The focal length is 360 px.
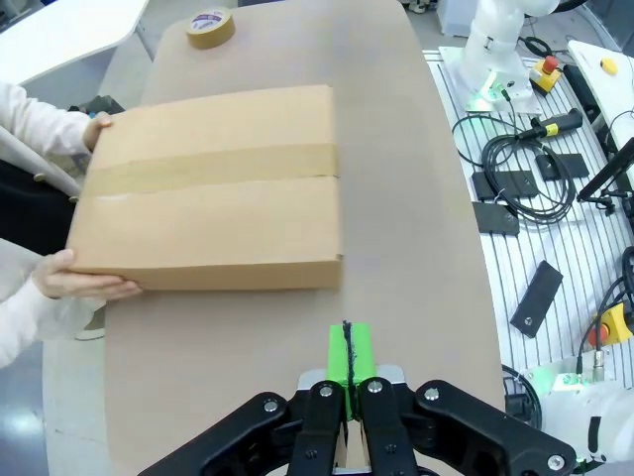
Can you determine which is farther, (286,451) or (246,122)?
(246,122)

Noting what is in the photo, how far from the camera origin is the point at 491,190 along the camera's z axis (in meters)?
0.68

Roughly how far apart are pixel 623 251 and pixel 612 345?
0.23 m

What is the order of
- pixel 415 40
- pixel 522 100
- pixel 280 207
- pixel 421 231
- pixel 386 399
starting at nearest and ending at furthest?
1. pixel 386 399
2. pixel 280 207
3. pixel 421 231
4. pixel 415 40
5. pixel 522 100

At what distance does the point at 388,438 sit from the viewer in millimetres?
81

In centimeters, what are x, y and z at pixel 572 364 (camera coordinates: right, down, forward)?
(50.2, 23.9, 54.5)

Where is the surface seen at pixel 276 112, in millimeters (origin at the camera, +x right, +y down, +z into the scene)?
(-49, -166, 441)

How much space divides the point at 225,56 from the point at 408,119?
411 millimetres

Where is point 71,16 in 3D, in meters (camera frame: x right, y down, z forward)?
(-0.882, -0.818, 0.896)

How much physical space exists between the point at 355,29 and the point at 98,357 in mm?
1538

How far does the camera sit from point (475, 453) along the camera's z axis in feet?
0.27

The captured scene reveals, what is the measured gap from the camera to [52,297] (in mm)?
411

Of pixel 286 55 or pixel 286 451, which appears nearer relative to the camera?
pixel 286 451

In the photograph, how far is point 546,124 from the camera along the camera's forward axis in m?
0.70

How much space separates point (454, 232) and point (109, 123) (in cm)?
54.7

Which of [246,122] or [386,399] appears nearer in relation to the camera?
[386,399]

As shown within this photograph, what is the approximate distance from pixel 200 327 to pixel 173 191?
0.20 m

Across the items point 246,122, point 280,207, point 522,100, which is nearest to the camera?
point 280,207

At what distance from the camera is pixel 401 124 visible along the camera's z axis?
59.0cm

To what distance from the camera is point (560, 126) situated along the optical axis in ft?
2.30

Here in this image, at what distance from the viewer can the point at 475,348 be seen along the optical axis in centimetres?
45.4

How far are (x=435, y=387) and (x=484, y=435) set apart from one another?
0.080 feet

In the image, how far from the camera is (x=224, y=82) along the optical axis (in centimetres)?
65.3
